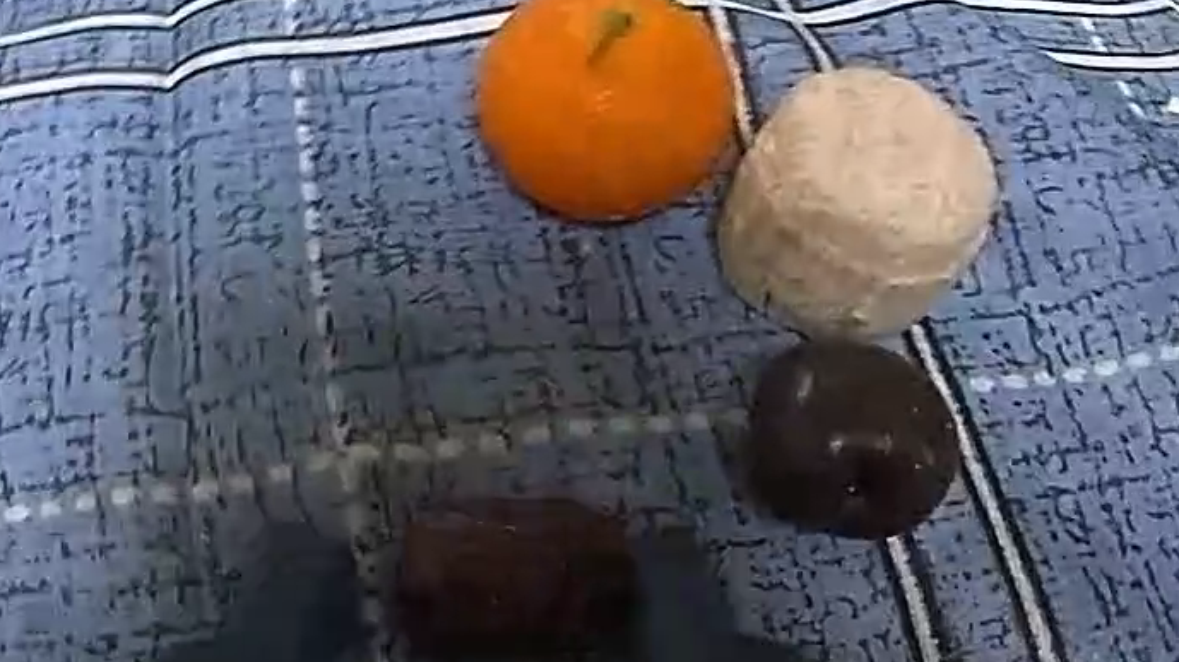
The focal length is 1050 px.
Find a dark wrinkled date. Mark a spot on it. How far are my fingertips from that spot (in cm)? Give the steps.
Where the fingertips would meet: pixel (481, 551), depth ≈ 13.1 cm
Dark wrinkled date: pixel (491, 573), depth ≈ 11.5 cm
Forward = object depth − fingertip depth = 11.5 − 13.1 = -1.6 cm
Right of the fingertips ≈ 0.1 cm
Down from the fingertips ≈ -0.2 cm
Distance = √(forward² + right² + down²) = √((-1.6)² + 0.1² + (-0.2)²) = 1.6 cm
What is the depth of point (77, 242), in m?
0.15
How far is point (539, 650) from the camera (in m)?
0.12
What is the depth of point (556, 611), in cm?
11.4
